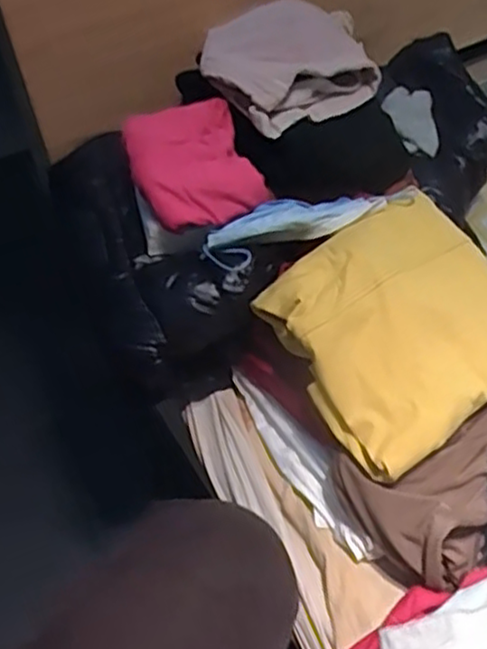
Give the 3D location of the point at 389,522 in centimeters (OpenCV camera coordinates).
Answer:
(11.4, 15.3, 55.4)

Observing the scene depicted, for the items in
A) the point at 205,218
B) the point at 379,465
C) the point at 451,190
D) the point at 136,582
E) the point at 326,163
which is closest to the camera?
the point at 136,582

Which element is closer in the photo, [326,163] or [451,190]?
[326,163]

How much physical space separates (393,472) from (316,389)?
3.47 inches

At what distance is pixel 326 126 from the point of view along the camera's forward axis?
0.692 metres

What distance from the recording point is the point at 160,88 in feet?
2.715

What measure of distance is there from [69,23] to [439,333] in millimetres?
475

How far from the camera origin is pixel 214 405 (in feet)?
2.311

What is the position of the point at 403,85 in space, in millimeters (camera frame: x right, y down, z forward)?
(193, -289, 829)

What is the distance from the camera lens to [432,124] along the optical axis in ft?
2.679

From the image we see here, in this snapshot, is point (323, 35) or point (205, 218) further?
point (323, 35)

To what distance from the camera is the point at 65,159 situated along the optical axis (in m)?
0.780

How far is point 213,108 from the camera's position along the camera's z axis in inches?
26.34

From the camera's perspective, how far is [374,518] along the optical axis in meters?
0.564

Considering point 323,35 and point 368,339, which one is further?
point 323,35

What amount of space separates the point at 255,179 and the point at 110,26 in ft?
0.856

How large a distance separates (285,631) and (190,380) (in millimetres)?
256

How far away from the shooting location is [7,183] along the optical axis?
1381mm

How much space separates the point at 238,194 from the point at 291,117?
0.349 feet

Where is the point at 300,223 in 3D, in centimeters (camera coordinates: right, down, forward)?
(5.0, -8.9, 61.9)

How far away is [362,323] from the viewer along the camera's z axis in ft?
1.879

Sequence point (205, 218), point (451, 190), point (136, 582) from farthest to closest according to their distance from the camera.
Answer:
1. point (451, 190)
2. point (205, 218)
3. point (136, 582)

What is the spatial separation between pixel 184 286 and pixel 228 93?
0.653ft
